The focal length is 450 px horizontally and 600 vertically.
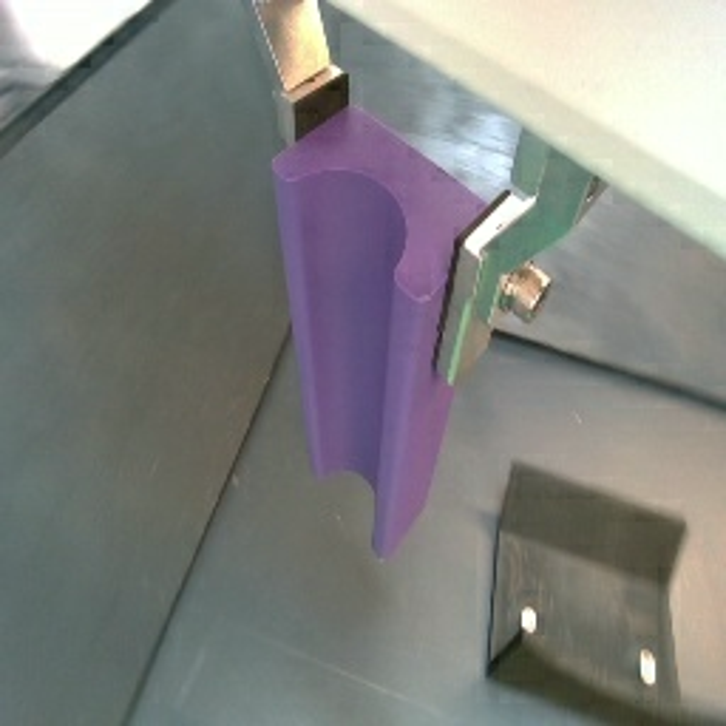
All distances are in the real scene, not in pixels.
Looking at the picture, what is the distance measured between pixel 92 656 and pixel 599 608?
0.33 meters

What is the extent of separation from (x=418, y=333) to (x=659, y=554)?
0.944ft

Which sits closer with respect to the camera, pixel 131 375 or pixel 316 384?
pixel 316 384

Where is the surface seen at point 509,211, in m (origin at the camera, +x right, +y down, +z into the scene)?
(0.037, -0.028, 0.106)

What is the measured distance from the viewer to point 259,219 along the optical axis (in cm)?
40.5

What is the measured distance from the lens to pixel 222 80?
1.305 ft

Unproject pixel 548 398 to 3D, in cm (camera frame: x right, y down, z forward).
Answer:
(17.2, 2.2, 39.3)

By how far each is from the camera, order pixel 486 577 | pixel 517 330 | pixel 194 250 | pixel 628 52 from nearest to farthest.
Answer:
pixel 628 52
pixel 486 577
pixel 194 250
pixel 517 330

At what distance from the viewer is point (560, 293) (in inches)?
15.87

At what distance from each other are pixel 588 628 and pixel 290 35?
31.8 centimetres

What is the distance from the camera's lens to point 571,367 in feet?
1.35

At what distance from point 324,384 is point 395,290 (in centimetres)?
9.4

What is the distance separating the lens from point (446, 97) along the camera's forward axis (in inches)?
16.27

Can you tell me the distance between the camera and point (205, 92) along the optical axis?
38.1 centimetres

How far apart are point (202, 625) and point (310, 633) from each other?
0.239ft

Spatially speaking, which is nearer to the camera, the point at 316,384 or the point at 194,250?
the point at 316,384

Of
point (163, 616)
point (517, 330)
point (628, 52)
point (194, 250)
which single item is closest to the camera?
point (628, 52)

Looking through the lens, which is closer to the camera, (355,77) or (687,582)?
(687,582)

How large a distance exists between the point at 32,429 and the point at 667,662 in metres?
0.41

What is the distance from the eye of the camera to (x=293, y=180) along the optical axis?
139mm

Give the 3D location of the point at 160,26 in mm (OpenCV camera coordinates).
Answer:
(-159, -208, 360)

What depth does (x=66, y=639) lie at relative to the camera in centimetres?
24.9

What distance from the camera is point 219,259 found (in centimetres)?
36.6
